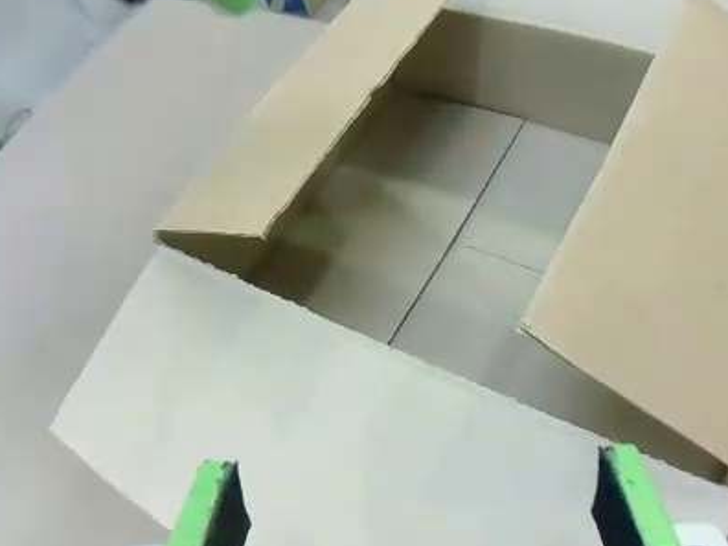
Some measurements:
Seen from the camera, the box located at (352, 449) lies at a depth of 11.9 inches.
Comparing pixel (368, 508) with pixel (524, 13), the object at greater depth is pixel (524, 13).
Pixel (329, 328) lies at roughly 13.4 inches from the camera.
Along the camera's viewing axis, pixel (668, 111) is 11.7 inches out.
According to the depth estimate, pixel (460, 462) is 10.9 inches from the camera.
